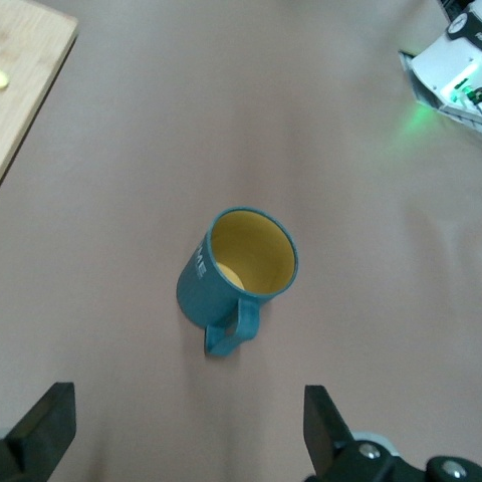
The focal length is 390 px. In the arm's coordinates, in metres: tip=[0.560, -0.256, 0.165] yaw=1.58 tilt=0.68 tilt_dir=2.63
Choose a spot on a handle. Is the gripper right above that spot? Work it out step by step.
Handle: at (222, 338)
Where the gripper would land: (125, 420)
Gap right in the image ≈ 0.073 m
Gap up in the image ≈ 0.063 m
Image right, in the arm's axes = (cos(yaw), sin(yaw)) = (cos(1.58), sin(1.58)) = (-0.009, 1.000)
Image up, in the arm's axes = (-sin(yaw), cos(yaw)) = (-1.000, -0.009)
Move = gap right * image right + gap up * image up = 0.073 * (-0.009, 1.000) + 0.063 * (-1.000, -0.009) = (-0.064, 0.072) m
Goal = tip + move = (0.560, -0.256) + (-0.064, 0.072) = (0.496, -0.184) m
Length of the move = sqrt((-0.064)^2 + 0.072^2) = 0.096 m
Lined up (within 0.02 m)? 0.096 >= 0.02, so no
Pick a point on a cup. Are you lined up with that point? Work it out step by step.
Cup: at (244, 263)
Where the gripper would land: (125, 420)
Gap right in the image ≈ 0.096 m
Gap up in the image ≈ 0.136 m
Image right, in the arm's axes = (cos(yaw), sin(yaw)) = (cos(1.58), sin(1.58)) = (-0.009, 1.000)
Image up, in the arm's axes = (-sin(yaw), cos(yaw)) = (-1.000, -0.009)
Move = gap right * image right + gap up * image up = 0.096 * (-0.009, 1.000) + 0.136 * (-1.000, -0.009) = (-0.137, 0.095) m
Goal = tip + move = (0.560, -0.256) + (-0.137, 0.095) = (0.423, -0.161) m
Length of the move = sqrt((-0.137)^2 + 0.095^2) = 0.167 m
Lined up (within 0.02 m)? 0.167 >= 0.02, so no
